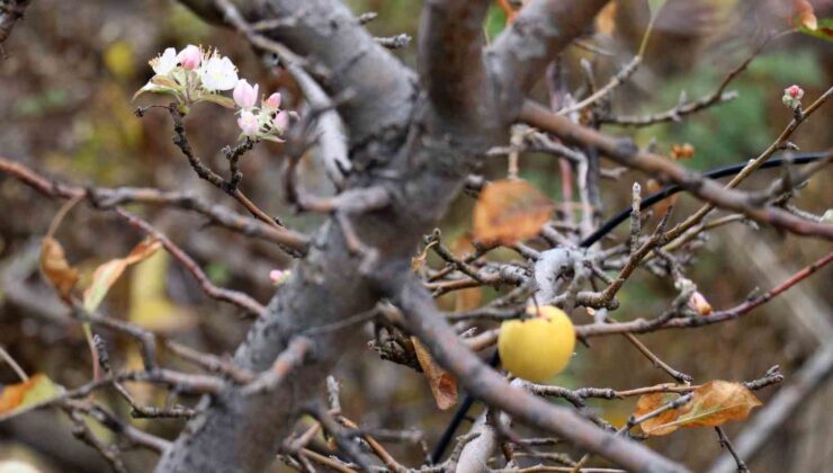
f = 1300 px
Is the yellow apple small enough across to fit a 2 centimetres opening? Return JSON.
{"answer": false}
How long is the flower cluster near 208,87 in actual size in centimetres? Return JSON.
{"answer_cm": 12.5}
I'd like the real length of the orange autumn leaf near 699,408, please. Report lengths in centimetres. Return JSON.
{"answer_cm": 9.5}
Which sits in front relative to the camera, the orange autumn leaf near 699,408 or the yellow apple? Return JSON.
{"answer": "yellow apple"}
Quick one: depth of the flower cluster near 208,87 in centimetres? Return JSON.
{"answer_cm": 106.9}
